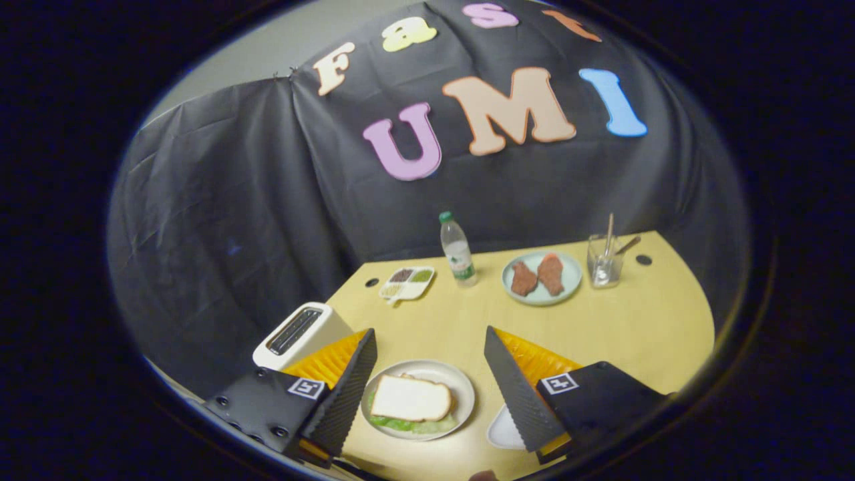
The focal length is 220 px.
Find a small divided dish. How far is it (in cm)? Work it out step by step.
Location: (407, 282)
Edge pixels: (379, 290), (434, 277)
Apparent size = sqrt((434 - 379)**2 + (290 - 277)**2) = 57 px
Physical size ~ 17.9 cm
Depth = focal length * physical size / apparent size = 220 * 17.9 / 57 = 69.1 cm
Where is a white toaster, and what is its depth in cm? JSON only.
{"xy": [302, 335], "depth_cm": 32.3}
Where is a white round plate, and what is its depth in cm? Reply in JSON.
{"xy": [461, 395], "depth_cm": 27.7}
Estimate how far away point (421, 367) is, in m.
0.348
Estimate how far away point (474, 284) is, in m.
0.583
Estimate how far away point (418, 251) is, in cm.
90.6
